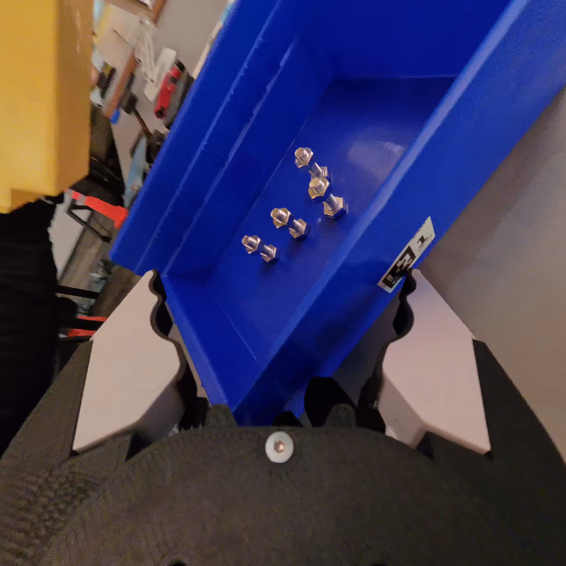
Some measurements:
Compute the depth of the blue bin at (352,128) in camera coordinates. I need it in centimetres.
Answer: 20.5 centimetres
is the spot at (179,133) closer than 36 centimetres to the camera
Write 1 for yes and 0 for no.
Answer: 1
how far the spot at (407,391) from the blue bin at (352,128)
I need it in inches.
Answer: 8.5 inches
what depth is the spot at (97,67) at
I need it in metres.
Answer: 1.645 metres
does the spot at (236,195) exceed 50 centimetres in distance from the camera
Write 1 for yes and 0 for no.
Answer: 0
